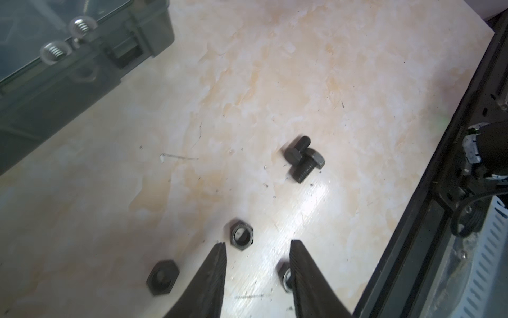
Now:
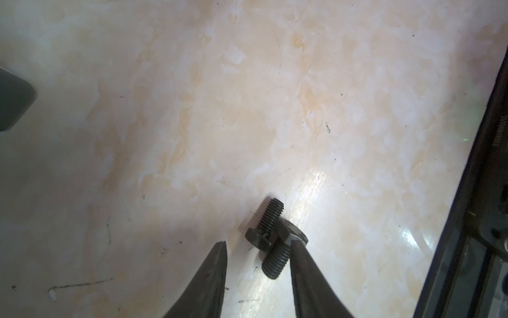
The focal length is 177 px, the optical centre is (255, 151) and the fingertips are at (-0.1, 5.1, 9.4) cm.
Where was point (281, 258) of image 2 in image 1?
[307, 167]
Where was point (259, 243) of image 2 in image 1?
[292, 159]
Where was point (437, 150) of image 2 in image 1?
[414, 138]
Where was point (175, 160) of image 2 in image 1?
[245, 99]
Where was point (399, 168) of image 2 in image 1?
[387, 142]
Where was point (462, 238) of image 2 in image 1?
[427, 198]
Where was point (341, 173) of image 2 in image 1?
[348, 135]
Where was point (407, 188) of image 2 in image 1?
[391, 156]
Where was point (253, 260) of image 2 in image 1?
[286, 173]
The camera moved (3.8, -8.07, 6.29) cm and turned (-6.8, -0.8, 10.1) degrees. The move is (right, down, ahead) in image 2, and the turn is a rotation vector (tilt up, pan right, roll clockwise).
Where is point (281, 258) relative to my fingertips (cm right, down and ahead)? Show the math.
Match in image 1: (307, 167)
Lens distortion: small
With the camera's turn undone = (307, 167) rotated by (6.8, 0.8, -10.1) degrees = (310, 136)
Parallax in y = 136 - 258 = -122 px
Pixels from centre = 136 - 151 = -15 px
Depth = (focal length * move down - pixels from centre * move ahead) / parallax = (177 * (-8.07) - (-15) * 6.29) / (-122) = (-1428.39 - (-94.35)) / (-122) = -1334.04 / (-122) = 10.9 cm
Right of the camera: about 1.6 cm
Down from the camera: about 6.1 cm
From the fingertips = (right, down, depth) - fingertips = (1.6, 6.1, 10.9) - (-0.1, 5.1, 9.4) = (1.7, 1.0, 1.5) cm
Would the fingertips close on that exact spot? maybe
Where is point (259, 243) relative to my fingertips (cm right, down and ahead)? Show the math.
Match in image 1: (292, 159)
Lens distortion: small
With the camera's turn undone = (292, 159) rotated by (6.8, 0.8, -10.1) degrees = (294, 131)
Parallax in y = 131 - 243 = -112 px
Pixels from centre = 131 - 151 = -20 px
Depth = (focal length * move down - pixels from centre * move ahead) / parallax = (177 * (-8.07) - (-20) * 6.29) / (-112) = (-1428.39 - (-125.8)) / (-112) = -1302.59 / (-112) = 11.6 cm
Right of the camera: about 0.2 cm
Down from the camera: about 5.6 cm
From the fingertips = (right, down, depth) - fingertips = (0.2, 5.6, 11.6) - (-0.1, 5.1, 9.4) = (0.3, 0.5, 2.2) cm
Would the fingertips close on that exact spot? no
